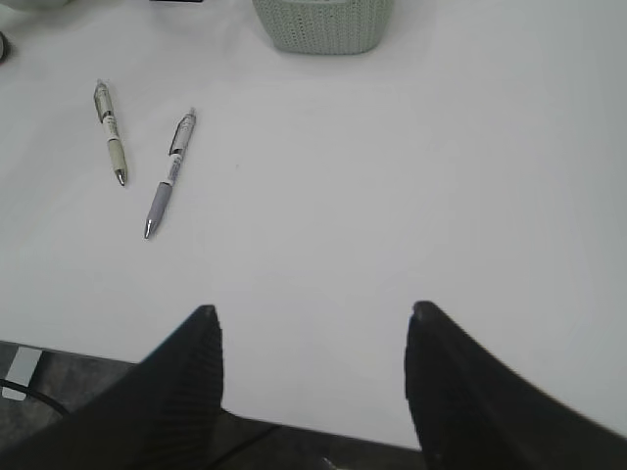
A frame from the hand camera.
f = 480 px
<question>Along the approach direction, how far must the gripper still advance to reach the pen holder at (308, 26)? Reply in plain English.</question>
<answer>To be level with the pen holder at (308, 26), the gripper must still advance 0.416 m.</answer>
